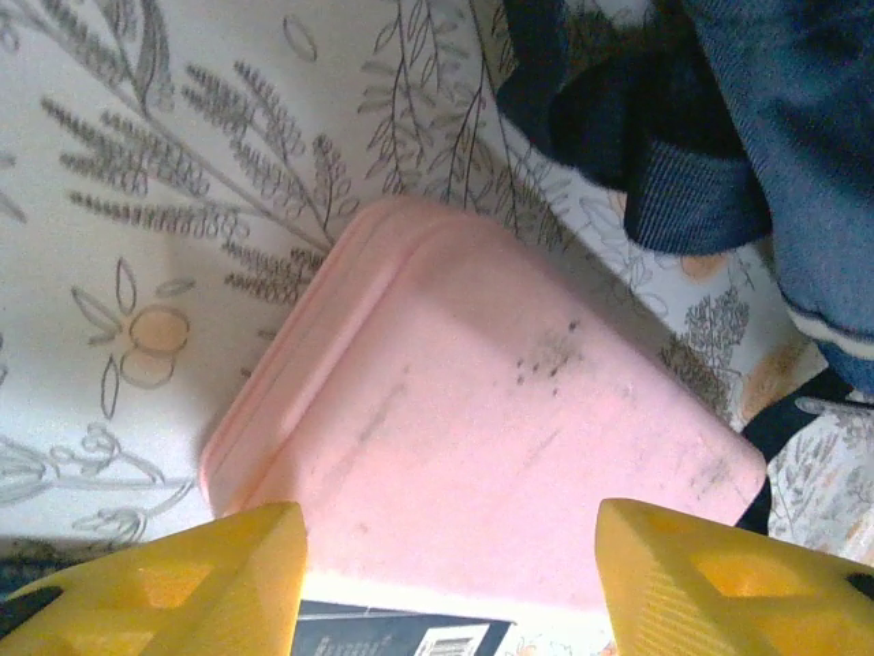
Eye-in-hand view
For the fingertips to meet the pencil case @ (478, 424), what sideways, vertical and forward/back shift is required?
0.6 cm right, 0.3 cm up and 2.5 cm forward in the gripper frame.

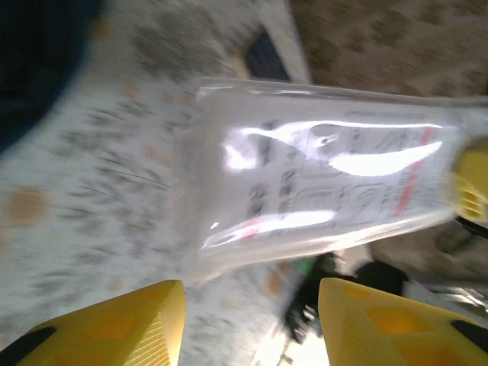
For the fingertips to meet the pack @ (328, 183), what sideways, vertical and forward/back shift is required?
3.6 cm right, 1.1 cm up and 5.6 cm forward in the gripper frame.

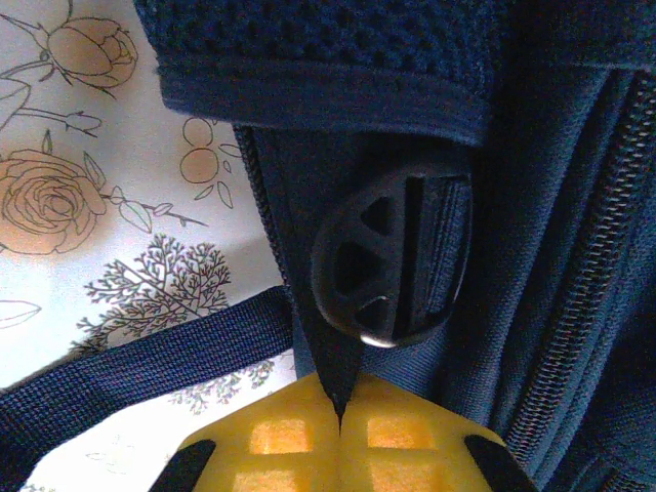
For the fingertips to meet the black plastic buckle @ (395, 256), what sideways, vertical and forward/back shift is required?
0.9 cm right, 4.1 cm up and 0.9 cm back in the gripper frame.

